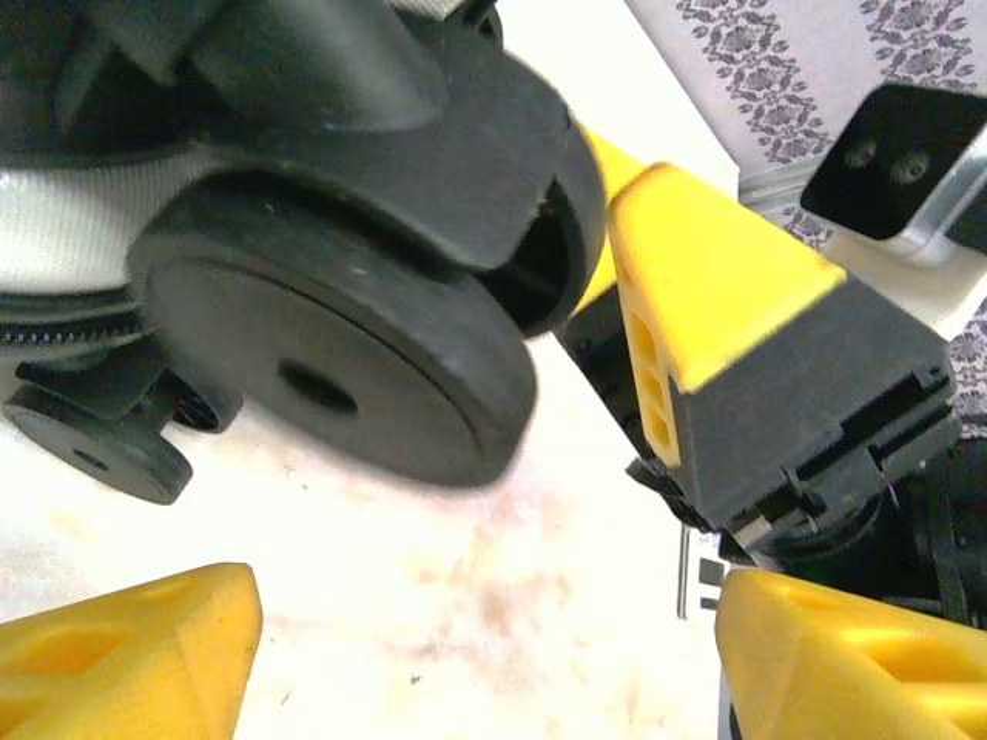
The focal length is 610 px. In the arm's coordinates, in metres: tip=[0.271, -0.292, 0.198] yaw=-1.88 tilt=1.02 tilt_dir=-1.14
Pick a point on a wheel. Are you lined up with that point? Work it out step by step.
Wheel: pixel (386, 353)
Spot straight below the gripper: (88, 525)
Offset right in the picture ≈ -0.031 m, after correcting for the viewing angle (in raw pixels, the point is right of the landing spot)
Offset up in the picture ≈ 0.032 m
Picture right, in the arm's axes = (cos(yaw), sin(yaw)) = (cos(-1.88), sin(-1.88)) = (-0.304, -0.953)
Picture up, in the arm's axes = (-sin(yaw), cos(yaw)) = (0.953, -0.304)
Move = offset right × picture right + offset up × picture up = -0.031 × (-0.304, -0.953) + 0.032 × (0.953, -0.304) = (0.040, 0.020) m
Goal = tip + move = (0.271, -0.292) + (0.040, 0.020) = (0.311, -0.272) m
Length of the move = √(0.040² + 0.020²) = 0.045 m
Lined up (within 0.02 m)? 0.045 ≥ 0.02, so no
